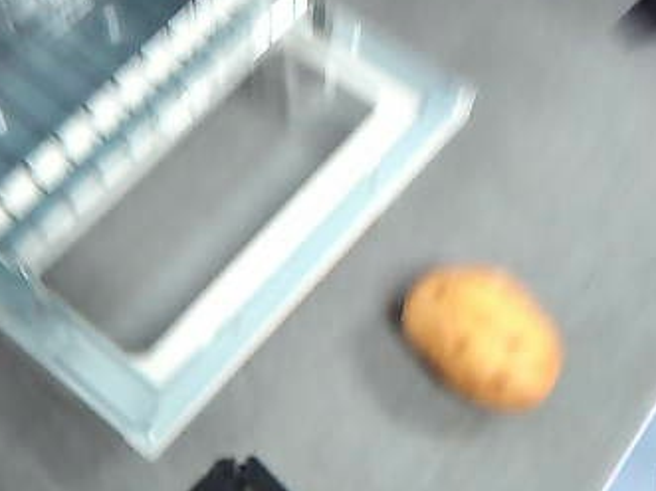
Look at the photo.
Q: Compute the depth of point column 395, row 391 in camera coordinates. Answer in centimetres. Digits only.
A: 53.1
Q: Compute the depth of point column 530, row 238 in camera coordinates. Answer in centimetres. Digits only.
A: 58.3
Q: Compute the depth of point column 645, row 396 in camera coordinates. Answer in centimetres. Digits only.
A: 53.9
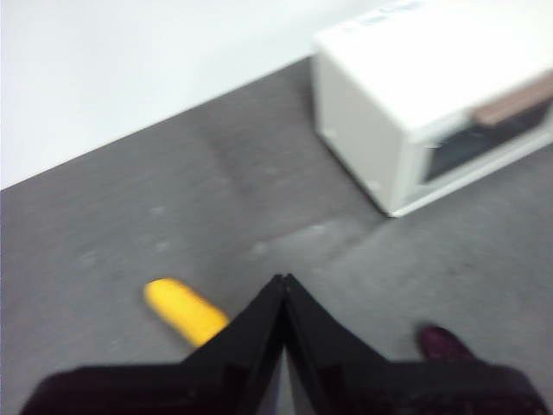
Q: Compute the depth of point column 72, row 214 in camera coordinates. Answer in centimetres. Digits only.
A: 65.3
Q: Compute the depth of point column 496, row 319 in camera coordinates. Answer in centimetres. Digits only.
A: 48.5
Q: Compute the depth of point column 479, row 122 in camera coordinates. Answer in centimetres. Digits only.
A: 43.1
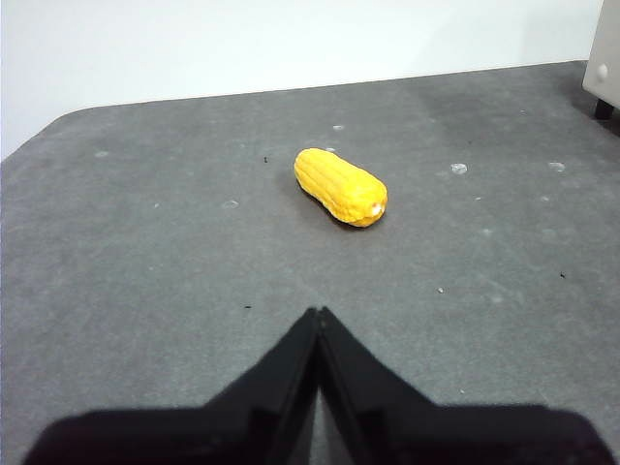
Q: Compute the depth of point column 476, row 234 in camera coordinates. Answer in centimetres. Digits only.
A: 35.1
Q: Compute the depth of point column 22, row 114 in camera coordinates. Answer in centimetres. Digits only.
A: 72.2
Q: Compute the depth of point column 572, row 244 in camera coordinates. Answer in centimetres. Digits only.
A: 33.0
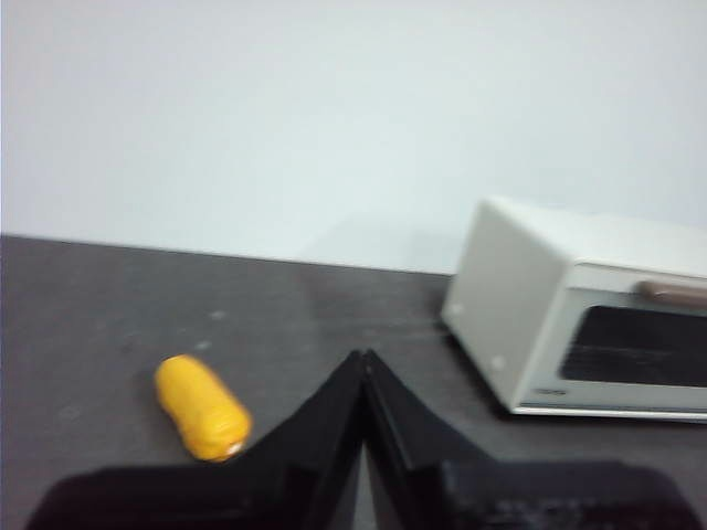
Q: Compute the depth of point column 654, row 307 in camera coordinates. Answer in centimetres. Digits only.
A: 50.1
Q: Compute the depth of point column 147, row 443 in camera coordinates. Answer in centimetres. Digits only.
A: 41.4
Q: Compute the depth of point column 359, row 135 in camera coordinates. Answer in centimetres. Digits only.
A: 77.7
